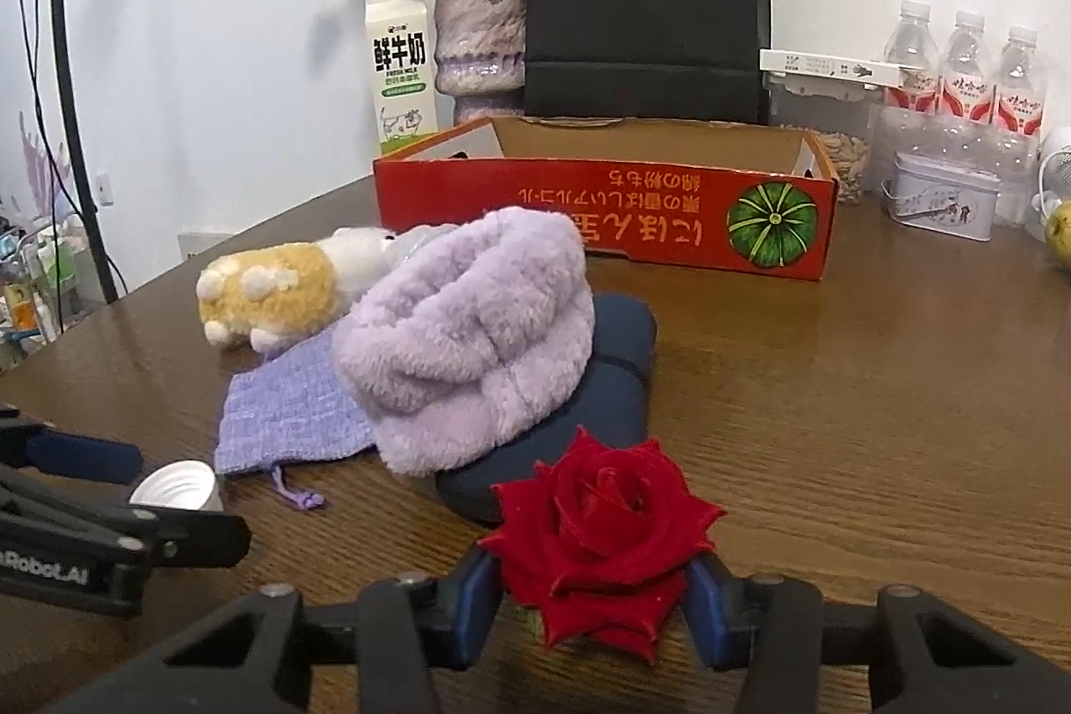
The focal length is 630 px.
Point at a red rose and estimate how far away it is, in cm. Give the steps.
Pixel: (595, 539)
Opposite edges: (543, 628), (643, 444)
Apparent span = sqrt((643 - 543)**2 + (628 - 444)**2) = 209 px
True span ~ 4.4 cm
Distance = focal length * true span / apparent span = 630 * 4.4 / 209 = 13.3 cm
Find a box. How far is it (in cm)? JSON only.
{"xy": [745, 198], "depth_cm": 37.0}
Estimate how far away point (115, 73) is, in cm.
99.7
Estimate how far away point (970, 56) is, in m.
0.493
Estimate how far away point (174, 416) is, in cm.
27.4
